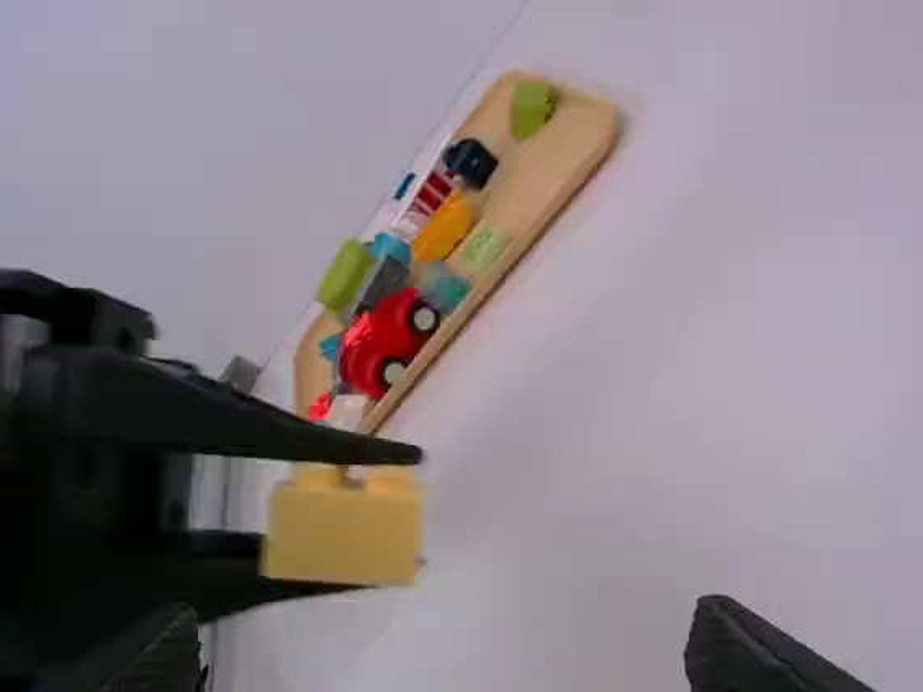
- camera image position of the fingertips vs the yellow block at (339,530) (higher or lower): Lower.
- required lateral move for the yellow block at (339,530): Left.
